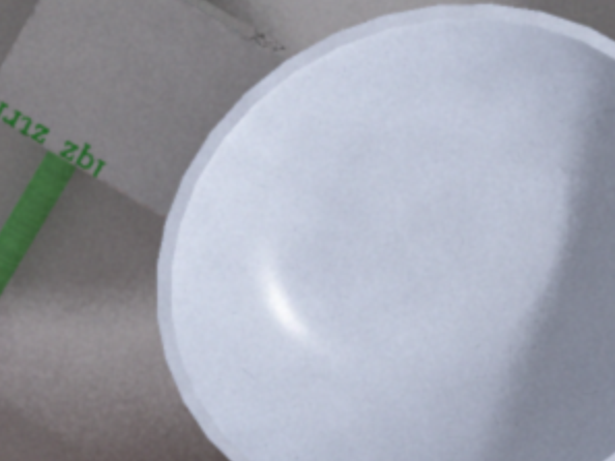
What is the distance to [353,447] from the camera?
0.510 m

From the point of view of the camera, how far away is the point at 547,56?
0.478 meters

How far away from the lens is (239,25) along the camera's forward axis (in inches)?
21.16

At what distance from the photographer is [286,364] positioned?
50.7 centimetres

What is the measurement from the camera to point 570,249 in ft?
1.673

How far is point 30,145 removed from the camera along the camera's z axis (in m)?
0.562

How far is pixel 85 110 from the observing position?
0.520m

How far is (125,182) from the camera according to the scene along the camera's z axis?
521 millimetres
